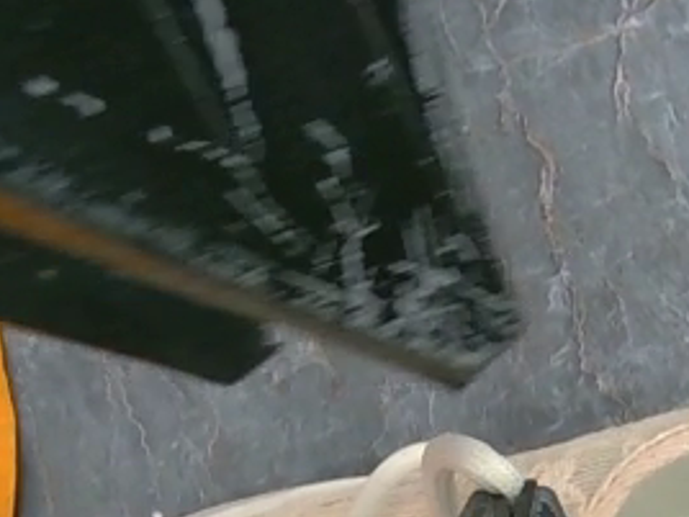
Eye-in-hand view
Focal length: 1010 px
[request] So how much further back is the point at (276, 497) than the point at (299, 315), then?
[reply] about 14.7 cm
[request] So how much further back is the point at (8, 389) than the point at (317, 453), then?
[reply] about 5.1 cm
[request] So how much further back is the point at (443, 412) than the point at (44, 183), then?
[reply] about 19.9 cm
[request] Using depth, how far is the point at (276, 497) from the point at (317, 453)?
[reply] about 4.8 cm
